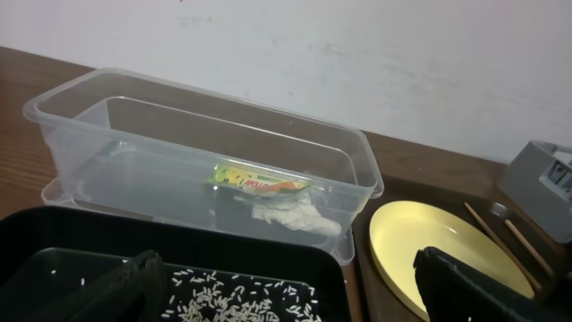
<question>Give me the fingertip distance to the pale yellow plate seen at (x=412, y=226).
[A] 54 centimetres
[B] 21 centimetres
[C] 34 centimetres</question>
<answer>C</answer>
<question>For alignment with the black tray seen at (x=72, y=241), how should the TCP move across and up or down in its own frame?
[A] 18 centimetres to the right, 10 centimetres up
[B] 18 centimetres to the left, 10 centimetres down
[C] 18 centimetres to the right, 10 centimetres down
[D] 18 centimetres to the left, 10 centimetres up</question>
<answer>B</answer>
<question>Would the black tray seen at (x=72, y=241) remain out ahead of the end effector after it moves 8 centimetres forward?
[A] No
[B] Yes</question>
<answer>B</answer>
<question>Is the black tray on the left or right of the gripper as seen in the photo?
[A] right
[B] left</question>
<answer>B</answer>
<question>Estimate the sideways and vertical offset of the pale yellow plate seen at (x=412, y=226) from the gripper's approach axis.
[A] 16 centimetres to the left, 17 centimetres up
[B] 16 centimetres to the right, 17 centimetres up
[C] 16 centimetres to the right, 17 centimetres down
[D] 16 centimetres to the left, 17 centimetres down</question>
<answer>C</answer>
